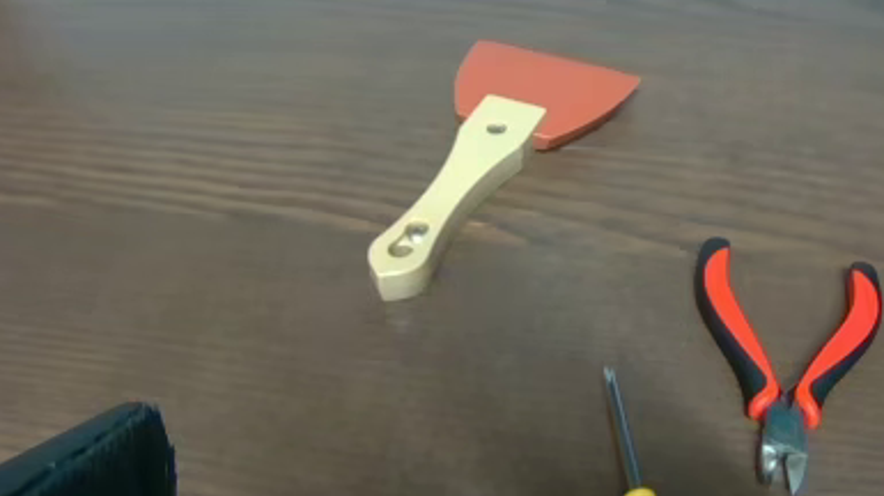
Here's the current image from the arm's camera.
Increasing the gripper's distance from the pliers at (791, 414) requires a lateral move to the left.
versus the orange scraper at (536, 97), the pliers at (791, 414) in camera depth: closer
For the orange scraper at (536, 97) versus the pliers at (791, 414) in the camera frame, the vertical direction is up.
